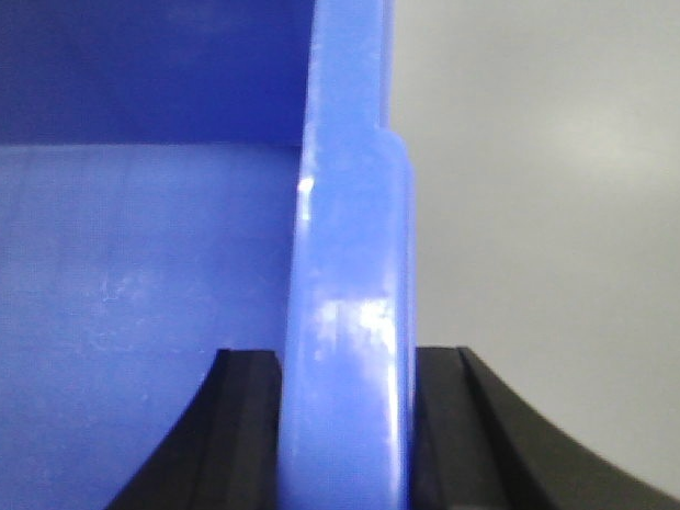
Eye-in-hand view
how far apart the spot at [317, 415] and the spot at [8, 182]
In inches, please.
12.1 inches
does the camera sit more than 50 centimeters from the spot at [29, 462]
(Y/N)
N
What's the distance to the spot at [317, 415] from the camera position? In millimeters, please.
89 millimeters
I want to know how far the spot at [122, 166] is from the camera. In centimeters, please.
31.4 centimeters
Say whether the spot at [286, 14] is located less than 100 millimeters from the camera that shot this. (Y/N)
N
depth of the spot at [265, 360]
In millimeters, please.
105 millimeters
